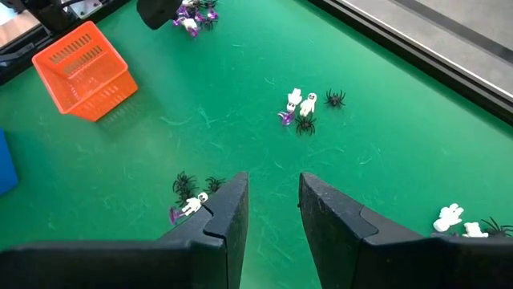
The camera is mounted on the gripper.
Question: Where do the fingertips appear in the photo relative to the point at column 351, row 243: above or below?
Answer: above

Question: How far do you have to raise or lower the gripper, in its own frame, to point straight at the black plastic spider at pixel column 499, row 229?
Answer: 0.12 meters down

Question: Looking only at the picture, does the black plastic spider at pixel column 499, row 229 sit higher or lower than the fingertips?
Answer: lower

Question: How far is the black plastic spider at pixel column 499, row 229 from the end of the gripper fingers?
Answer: about 0.30 meters

